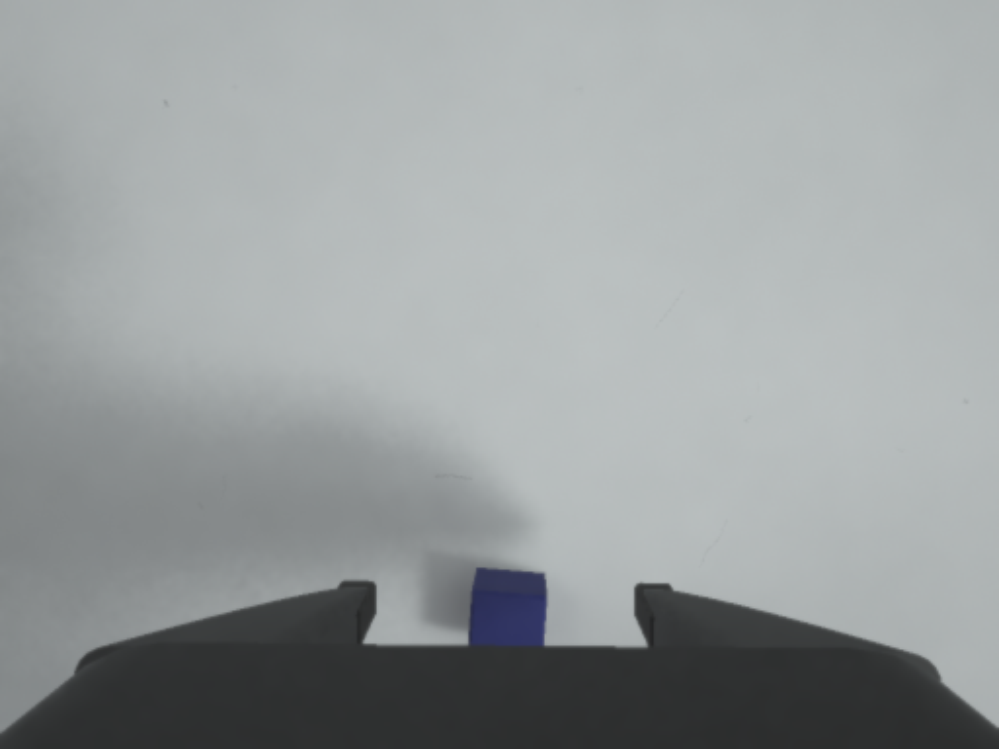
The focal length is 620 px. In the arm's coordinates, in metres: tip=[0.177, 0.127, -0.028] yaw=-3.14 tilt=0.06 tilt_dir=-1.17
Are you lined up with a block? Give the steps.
Block: at (508, 607)
Where the gripper would land: (508, 547)
Offset right in the image ≈ 0.001 m
Offset up in the image ≈ -0.009 m
Image right, in the arm's axes = (cos(yaw), sin(yaw)) = (cos(-3.14), sin(-3.14)) = (-1.000, -0.002)
Image up, in the arm's axes = (-sin(yaw), cos(yaw)) = (0.002, -1.000)
Move = offset right · image right + offset up · image up = 0.001 · (-1.000, -0.002) + (-0.009) · (0.002, -1.000) = (-0.001, 0.009) m
Target = tip + move = (0.177, 0.127) + (-0.001, 0.009) = (0.176, 0.136) m
Length of the move = √((-0.001)² + 0.009²) = 0.009 m
Lined up (within 0.02 m)? 0.009 < 0.02, so yes
